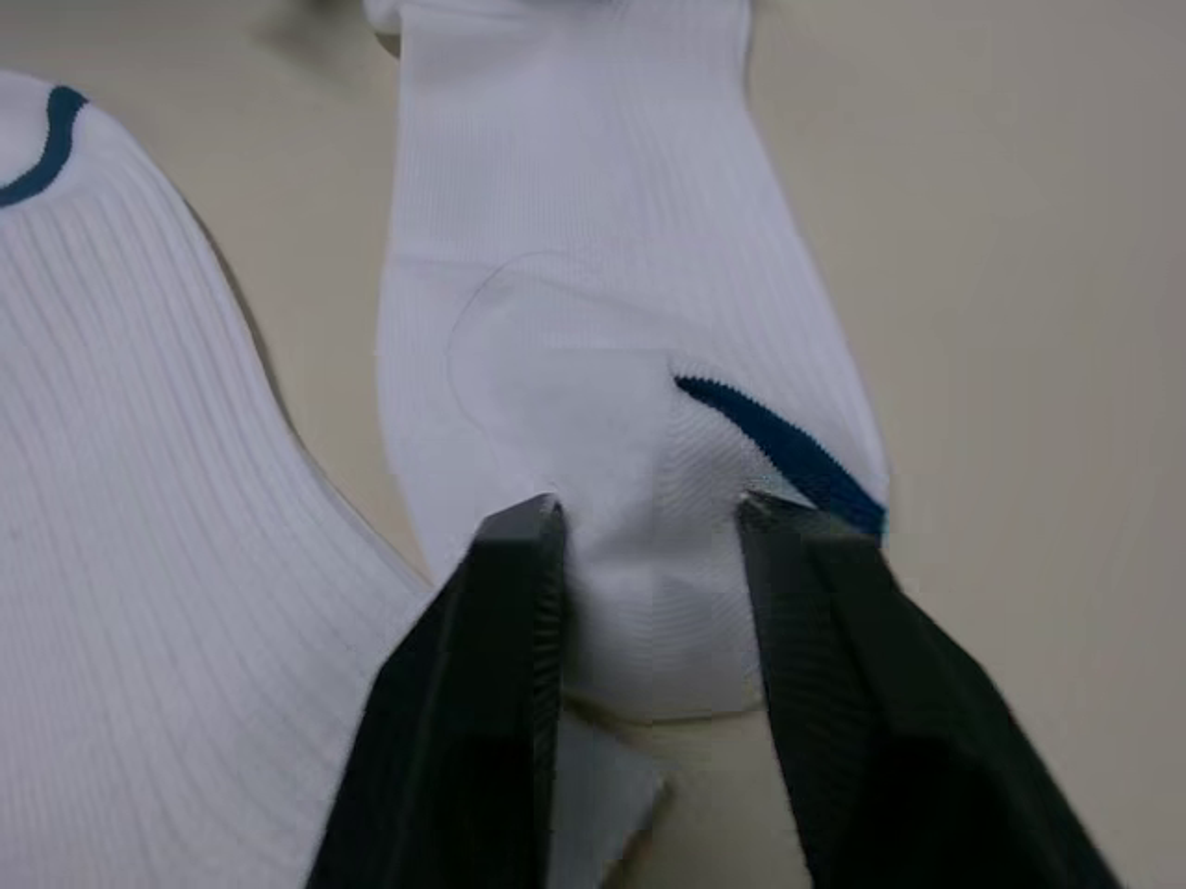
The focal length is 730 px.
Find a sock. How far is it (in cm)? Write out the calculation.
Pixel: (612, 338)
Opposite edges: (378, 363), (845, 349)
Span in the image = √((845 − 378)² + (363 − 349)²) = 467 px
Physical span ≈ 8.1 cm
Depth = focal length × physical span / span in the image = 730 × 8.1 / 467 = 12.7 cm
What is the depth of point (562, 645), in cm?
9.2
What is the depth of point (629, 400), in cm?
10.2
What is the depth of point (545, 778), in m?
0.07
